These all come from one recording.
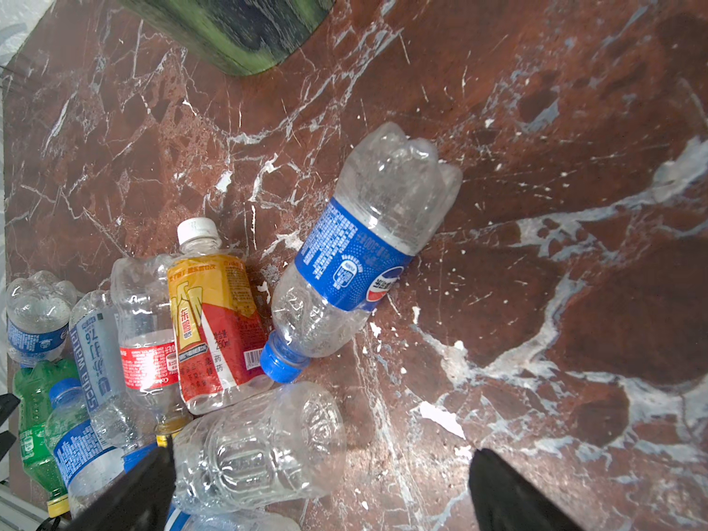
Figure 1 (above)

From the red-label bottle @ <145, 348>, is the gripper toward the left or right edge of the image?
Right

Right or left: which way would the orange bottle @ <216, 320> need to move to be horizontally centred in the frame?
Right

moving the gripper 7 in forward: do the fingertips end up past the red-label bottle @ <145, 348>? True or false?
True

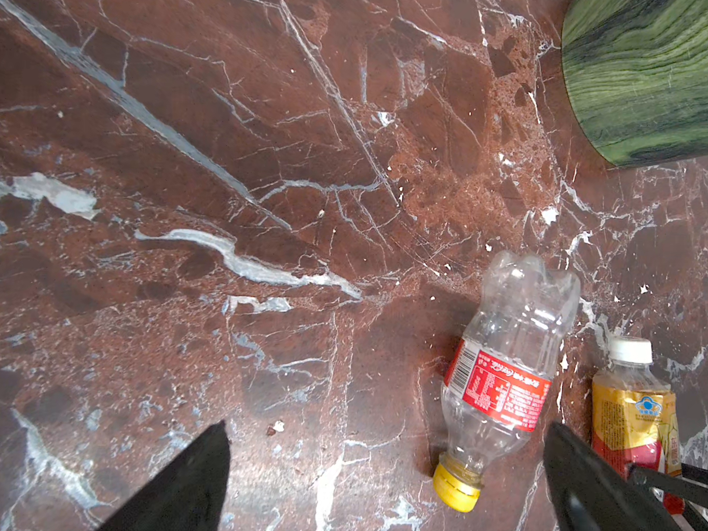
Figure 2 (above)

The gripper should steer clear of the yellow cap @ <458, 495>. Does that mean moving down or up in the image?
Up

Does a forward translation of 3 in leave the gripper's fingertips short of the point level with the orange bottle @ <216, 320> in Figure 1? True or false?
True

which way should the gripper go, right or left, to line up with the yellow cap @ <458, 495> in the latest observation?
Right

